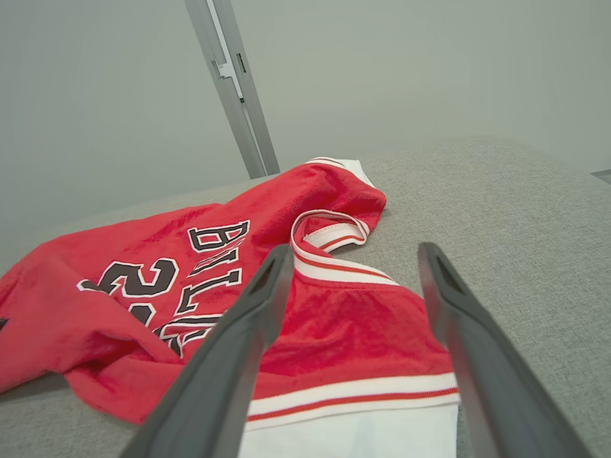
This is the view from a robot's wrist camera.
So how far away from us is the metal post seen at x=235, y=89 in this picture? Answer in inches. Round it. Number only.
26

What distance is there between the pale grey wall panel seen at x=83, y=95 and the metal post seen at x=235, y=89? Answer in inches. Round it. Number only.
12

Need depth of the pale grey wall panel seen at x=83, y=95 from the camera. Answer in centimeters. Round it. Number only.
66

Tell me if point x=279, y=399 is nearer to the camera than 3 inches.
no

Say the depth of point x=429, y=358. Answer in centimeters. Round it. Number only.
17

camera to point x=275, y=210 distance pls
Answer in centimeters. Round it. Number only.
27

